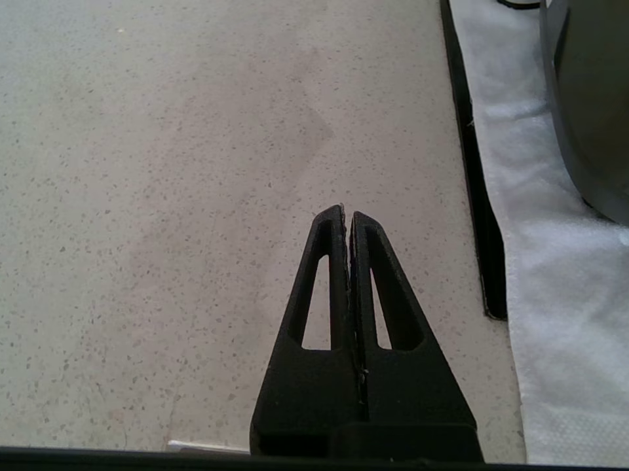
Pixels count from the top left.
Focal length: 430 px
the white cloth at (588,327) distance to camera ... 31 centimetres
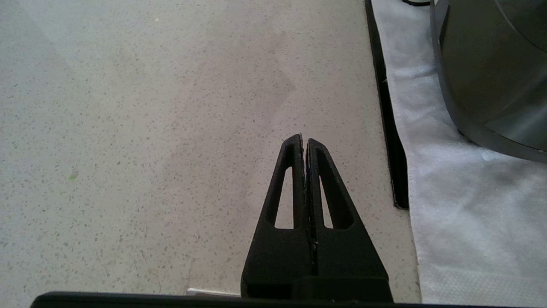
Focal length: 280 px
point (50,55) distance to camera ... 44 centimetres
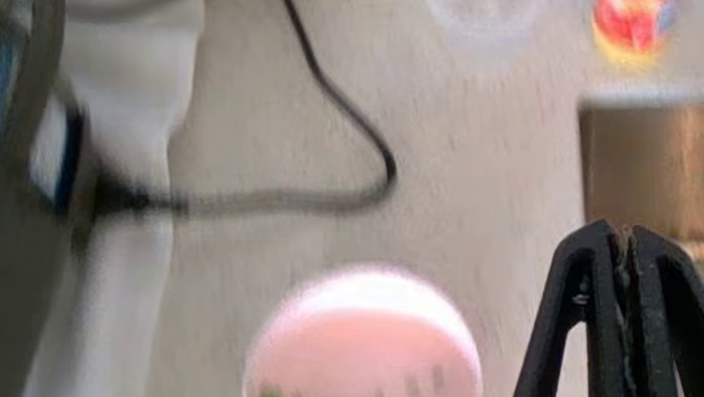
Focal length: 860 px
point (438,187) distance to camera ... 54 centimetres
